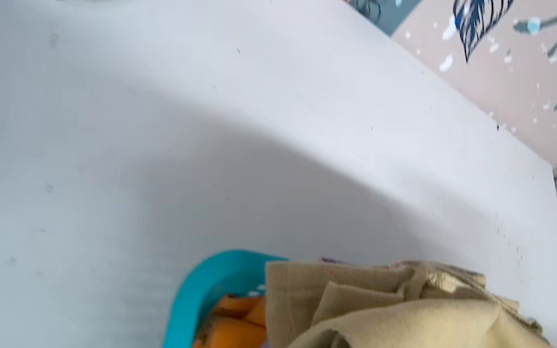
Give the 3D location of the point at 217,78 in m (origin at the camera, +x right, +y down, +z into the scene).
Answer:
(-0.057, -0.088, 0.356)

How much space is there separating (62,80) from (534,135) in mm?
795

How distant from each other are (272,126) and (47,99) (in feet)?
0.603

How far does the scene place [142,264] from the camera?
0.901 feet

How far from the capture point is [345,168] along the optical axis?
399 mm

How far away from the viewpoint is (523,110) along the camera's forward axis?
608 mm

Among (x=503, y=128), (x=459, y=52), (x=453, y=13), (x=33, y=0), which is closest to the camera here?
(x=33, y=0)

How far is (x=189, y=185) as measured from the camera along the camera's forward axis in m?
0.309

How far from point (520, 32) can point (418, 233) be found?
349 millimetres

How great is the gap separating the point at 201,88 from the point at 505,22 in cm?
46.1

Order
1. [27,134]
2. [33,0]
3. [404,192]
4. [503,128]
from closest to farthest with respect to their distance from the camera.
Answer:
[27,134]
[33,0]
[404,192]
[503,128]

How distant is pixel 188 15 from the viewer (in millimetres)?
364

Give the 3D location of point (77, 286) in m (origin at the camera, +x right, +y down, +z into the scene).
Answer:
(-0.134, 0.073, 0.254)

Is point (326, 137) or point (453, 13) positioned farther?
point (453, 13)

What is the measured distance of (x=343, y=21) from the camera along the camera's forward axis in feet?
1.571

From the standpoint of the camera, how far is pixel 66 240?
0.852 feet

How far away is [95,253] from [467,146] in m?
0.546

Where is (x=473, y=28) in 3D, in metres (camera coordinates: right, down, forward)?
(0.304, -0.213, 0.499)

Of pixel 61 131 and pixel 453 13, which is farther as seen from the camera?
pixel 453 13

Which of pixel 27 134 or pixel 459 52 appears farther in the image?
pixel 459 52

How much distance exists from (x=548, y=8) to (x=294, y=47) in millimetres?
382

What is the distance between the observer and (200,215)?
0.306m

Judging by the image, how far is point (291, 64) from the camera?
409 mm
